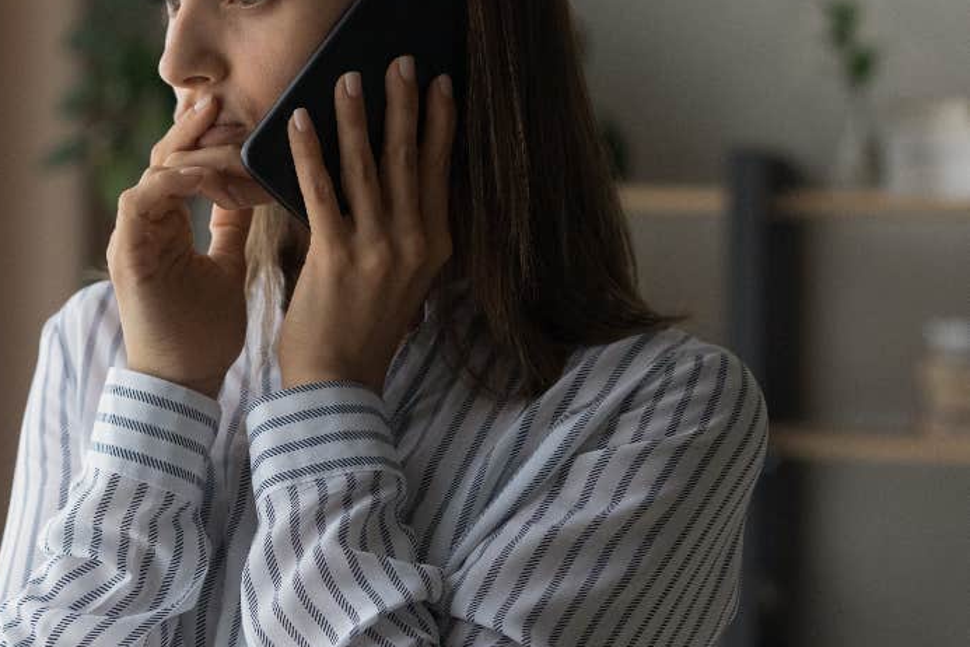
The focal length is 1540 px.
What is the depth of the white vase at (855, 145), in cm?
283.6
